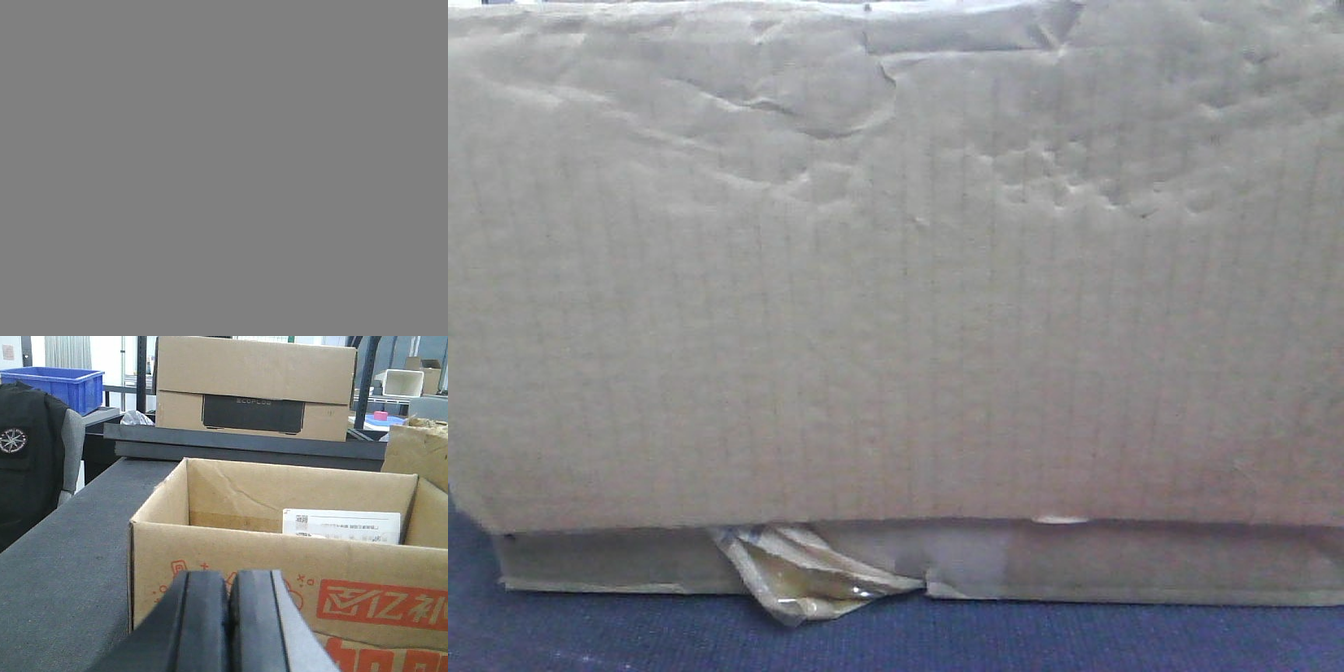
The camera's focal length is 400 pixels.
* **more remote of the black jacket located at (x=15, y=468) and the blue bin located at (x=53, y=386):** the blue bin
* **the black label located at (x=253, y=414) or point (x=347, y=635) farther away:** the black label located at (x=253, y=414)
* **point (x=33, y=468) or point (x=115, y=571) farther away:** point (x=33, y=468)
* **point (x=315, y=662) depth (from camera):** 7.1 cm
